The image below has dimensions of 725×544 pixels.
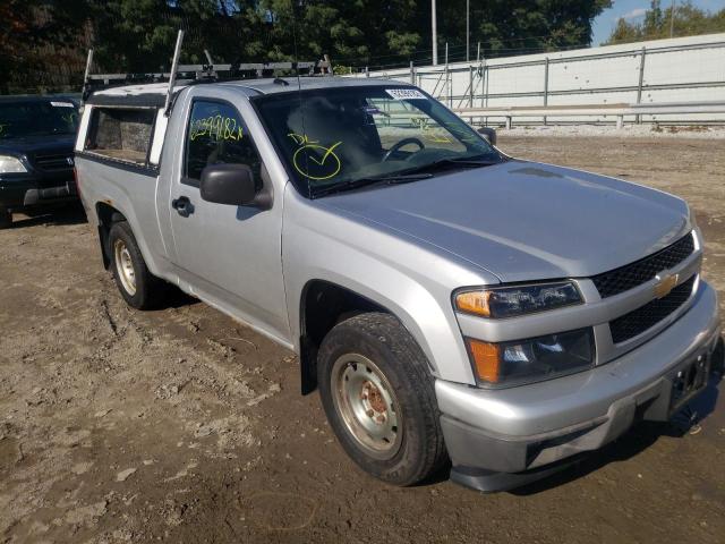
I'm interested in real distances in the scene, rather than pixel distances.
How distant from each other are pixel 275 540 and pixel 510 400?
1192 mm

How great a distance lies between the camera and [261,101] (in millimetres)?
3682

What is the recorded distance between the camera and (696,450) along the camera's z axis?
314 cm

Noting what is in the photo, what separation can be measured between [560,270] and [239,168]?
5.46ft

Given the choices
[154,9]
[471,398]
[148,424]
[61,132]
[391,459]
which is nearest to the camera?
[471,398]

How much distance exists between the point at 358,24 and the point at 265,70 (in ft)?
109

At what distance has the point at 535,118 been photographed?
880 inches

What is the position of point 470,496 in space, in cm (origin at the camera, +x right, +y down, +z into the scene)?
(50, 103, 293)

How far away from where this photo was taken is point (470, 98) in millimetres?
24031

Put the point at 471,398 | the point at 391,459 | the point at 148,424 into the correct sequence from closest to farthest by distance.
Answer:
the point at 471,398
the point at 391,459
the point at 148,424

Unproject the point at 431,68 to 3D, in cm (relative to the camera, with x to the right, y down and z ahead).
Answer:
(268, -796, 2503)

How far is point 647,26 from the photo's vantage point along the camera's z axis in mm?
60281

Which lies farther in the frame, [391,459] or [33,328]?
[33,328]

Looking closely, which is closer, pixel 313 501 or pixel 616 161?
pixel 313 501

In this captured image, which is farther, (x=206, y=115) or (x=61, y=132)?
(x=61, y=132)

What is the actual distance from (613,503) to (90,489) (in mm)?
2463

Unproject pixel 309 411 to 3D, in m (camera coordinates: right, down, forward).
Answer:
(-0.31, 0.82, 3.73)

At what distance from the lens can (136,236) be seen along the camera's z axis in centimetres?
491

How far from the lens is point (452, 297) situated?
243cm

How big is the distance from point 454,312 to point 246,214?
153 cm

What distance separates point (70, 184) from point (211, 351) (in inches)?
224

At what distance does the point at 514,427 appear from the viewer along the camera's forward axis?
2.32m

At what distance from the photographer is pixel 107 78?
19.7 ft
